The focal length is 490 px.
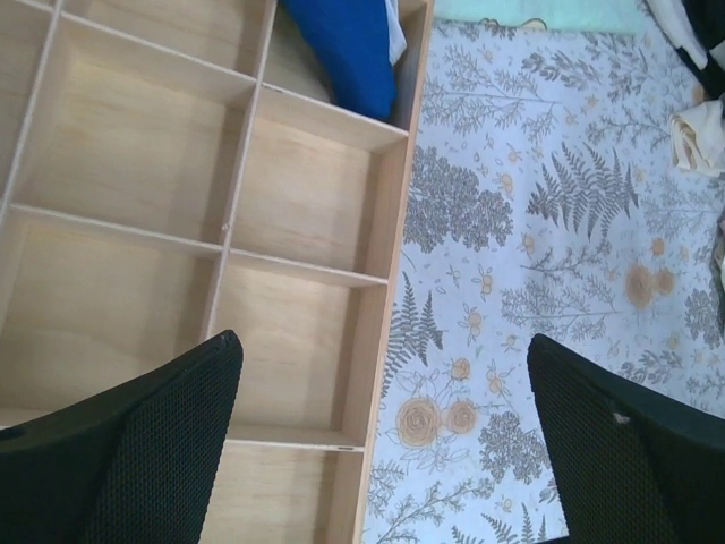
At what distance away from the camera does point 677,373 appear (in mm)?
503

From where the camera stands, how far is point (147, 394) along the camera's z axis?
9.6cm

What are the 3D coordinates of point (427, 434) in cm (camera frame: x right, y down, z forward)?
(5.3, 13.0, 38.5)

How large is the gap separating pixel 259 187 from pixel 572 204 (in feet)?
0.99

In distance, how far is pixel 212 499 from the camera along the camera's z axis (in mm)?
319

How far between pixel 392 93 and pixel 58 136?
219mm

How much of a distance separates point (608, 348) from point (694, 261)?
0.17 metres

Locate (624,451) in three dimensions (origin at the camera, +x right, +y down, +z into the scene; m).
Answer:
(0.048, 0.033, 0.084)

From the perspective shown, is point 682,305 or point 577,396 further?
point 682,305

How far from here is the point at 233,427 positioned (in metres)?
0.32

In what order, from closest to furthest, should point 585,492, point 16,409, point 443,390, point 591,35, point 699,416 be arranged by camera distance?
1. point 699,416
2. point 585,492
3. point 16,409
4. point 443,390
5. point 591,35

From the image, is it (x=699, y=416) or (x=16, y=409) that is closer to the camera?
(x=699, y=416)

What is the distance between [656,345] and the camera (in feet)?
1.62

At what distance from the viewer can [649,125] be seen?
1.711 ft

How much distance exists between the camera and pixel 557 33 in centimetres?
48.0

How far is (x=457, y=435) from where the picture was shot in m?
0.40

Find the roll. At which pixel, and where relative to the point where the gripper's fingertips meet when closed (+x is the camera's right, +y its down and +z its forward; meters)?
(347, 47), offset (-0.017, -0.168, 0.172)

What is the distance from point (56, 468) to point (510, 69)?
1.566 feet
